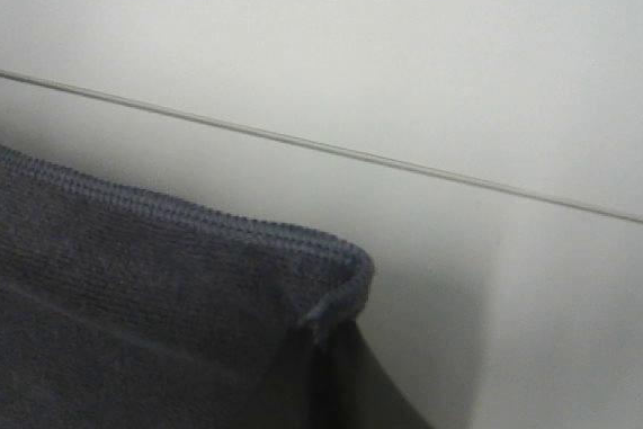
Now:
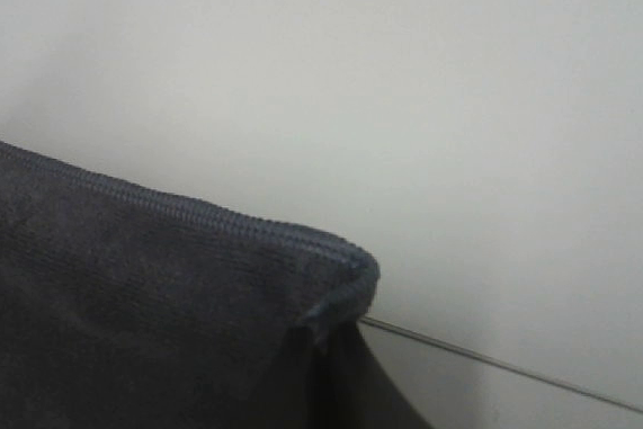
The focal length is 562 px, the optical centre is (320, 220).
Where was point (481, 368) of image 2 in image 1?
[475, 194]
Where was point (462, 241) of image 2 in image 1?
[457, 64]
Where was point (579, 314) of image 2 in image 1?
[583, 129]
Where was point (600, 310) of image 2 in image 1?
[608, 122]
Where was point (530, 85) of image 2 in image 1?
out of view
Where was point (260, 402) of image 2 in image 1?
on the gripper
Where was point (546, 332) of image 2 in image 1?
[546, 151]
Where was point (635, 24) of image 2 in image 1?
out of view
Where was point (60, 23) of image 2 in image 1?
out of view
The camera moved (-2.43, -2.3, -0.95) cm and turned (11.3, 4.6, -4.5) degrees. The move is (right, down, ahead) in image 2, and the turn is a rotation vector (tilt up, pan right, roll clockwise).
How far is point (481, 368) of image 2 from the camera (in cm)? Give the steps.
Match in image 1: (475, 194)
Lens distortion: small
With the camera's turn undone = (475, 194) rotated by (-11.3, -4.6, 4.5) degrees = (426, 315)
Disparity in x = 426 − 481 = -55 px
Pixels from centre = 426 − 320 = 106 px
Depth = (focal length × move right − pixels from centre × move ahead) / disparity = (562 × (-2.43) − 106 × (-0.95)) / (-55) = (-1365.66 − (-100.7)) / (-55) = -1264.96 / (-55) = 23.0 cm
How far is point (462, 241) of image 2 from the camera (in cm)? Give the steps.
Match in image 1: (457, 64)
Lens distortion: small
With the camera's turn undone = (457, 64) rotated by (-11.3, -4.6, 4.5) degrees = (413, 189)
Disparity in y = 189 − 241 = -52 px
Pixels from centre = 189 − 220 = -31 px
Depth = (focal length × move down − pixels from centre × move ahead) / disparity = (562 × (-2.3) − (-31) × (-0.95)) / (-52) = (-1292.6 − 29.45) / (-52) = -1322.05 / (-52) = 25.4 cm
